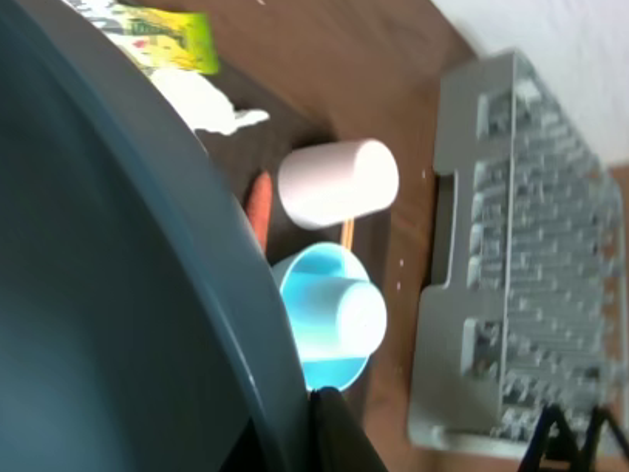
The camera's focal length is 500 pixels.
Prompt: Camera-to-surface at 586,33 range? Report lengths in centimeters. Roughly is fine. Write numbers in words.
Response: seventy-two centimetres

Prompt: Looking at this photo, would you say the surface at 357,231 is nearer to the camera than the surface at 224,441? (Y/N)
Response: N

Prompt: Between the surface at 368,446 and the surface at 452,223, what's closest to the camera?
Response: the surface at 368,446

